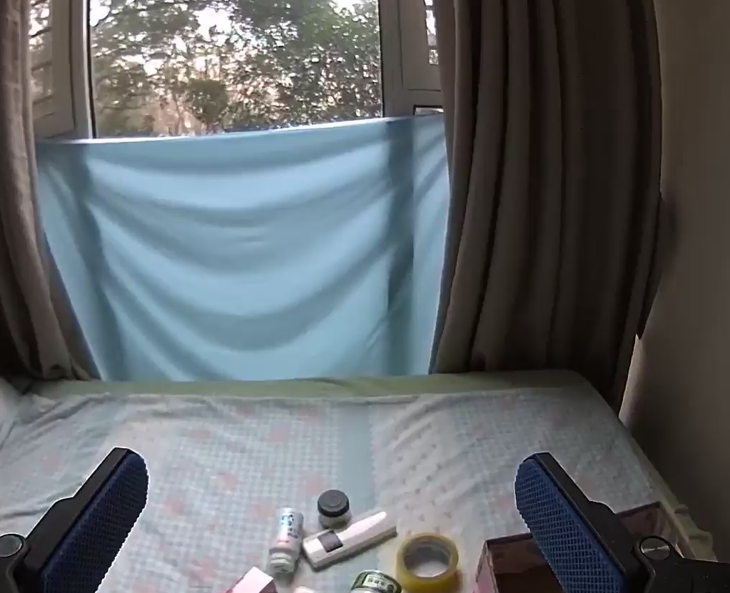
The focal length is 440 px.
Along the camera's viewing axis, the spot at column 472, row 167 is 0.94 meters out.
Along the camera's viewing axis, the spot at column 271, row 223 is 1.16 meters out.
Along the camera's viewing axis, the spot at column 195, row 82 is 1.05 meters out.
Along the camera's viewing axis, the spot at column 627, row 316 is 1.01 meters out.
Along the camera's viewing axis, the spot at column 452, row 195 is 0.98 meters out.
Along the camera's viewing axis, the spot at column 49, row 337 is 0.99 meters out.
